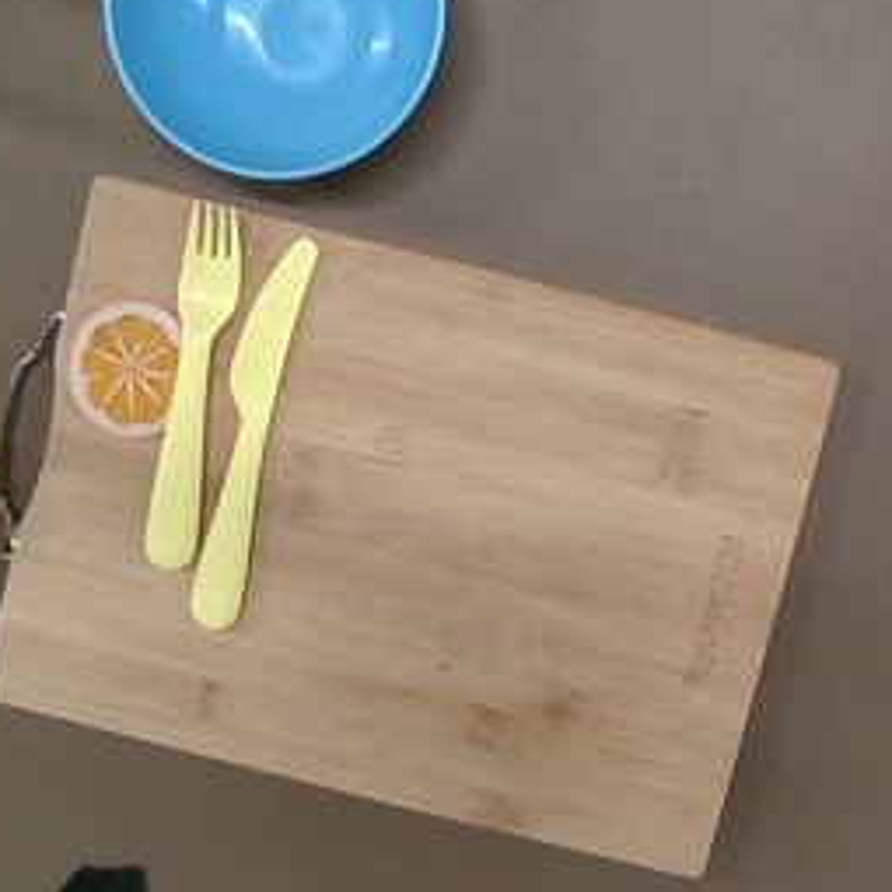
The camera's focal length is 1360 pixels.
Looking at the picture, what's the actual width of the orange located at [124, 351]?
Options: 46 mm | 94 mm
46 mm
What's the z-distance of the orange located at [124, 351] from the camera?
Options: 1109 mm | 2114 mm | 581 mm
581 mm
